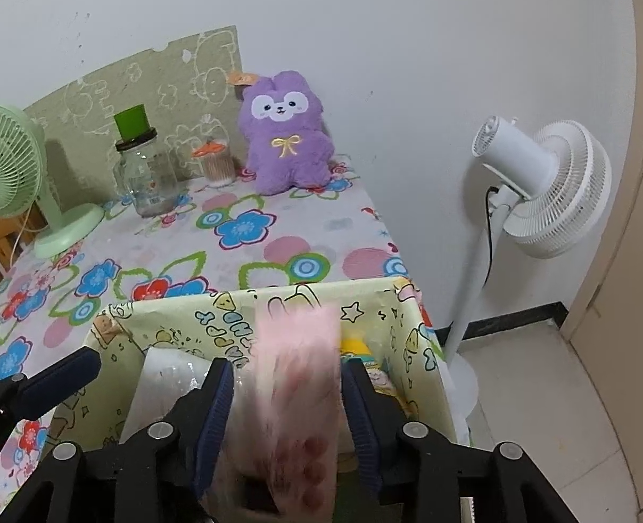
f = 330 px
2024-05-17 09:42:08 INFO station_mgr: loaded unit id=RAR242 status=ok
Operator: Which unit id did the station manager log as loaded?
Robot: The logged unit id is RAR242.
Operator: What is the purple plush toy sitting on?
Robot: It's sitting on the table with the floral cloth.
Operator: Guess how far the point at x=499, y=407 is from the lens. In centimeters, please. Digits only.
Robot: 88.5
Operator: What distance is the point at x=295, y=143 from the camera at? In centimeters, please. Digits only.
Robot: 46.8
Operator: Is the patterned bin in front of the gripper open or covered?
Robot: The bin is open at the top.
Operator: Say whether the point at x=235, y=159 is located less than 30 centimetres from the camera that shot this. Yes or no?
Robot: no
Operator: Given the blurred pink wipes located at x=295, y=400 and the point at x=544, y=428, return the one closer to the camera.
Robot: blurred pink wipes located at x=295, y=400
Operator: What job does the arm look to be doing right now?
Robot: Moving a pink packet into or out of a bin.
